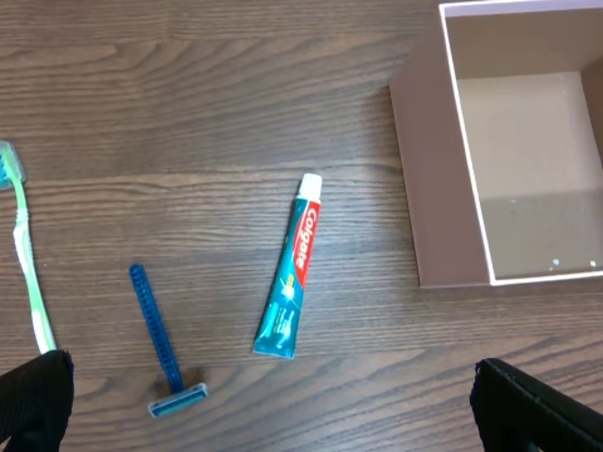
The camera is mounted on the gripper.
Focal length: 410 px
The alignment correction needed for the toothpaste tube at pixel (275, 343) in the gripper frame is 1 mm right and 146 mm down.
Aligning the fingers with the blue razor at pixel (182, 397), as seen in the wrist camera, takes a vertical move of 170 mm down.
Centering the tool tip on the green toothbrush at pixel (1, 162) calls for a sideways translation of 219 mm left.
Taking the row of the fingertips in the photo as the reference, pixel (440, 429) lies below it.
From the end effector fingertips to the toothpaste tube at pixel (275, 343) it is 226 mm.
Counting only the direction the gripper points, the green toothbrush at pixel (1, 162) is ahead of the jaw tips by 243 mm.
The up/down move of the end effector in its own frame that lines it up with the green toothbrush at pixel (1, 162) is 24 mm down.
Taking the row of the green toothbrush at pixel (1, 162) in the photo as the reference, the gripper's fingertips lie below it.
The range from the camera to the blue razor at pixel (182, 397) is 297 mm.
